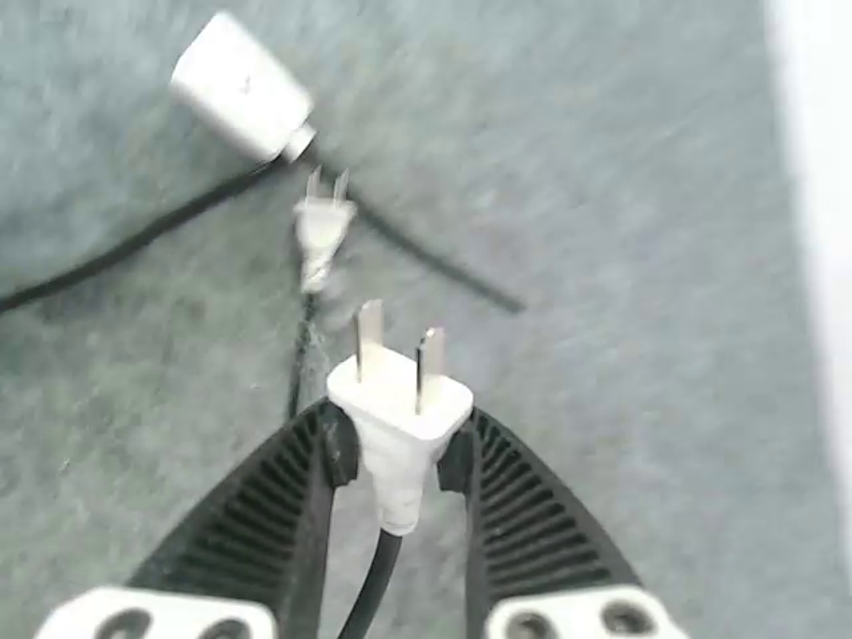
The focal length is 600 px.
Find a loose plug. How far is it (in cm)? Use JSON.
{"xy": [321, 230], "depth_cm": 28.1}
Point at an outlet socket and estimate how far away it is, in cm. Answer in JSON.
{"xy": [241, 81], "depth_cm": 24.8}
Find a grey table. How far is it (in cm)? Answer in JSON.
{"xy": [639, 201], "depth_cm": 36.0}
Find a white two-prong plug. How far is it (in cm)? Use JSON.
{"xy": [401, 408], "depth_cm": 12.3}
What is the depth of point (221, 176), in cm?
26.3
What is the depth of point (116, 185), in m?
0.25
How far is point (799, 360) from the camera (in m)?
0.42
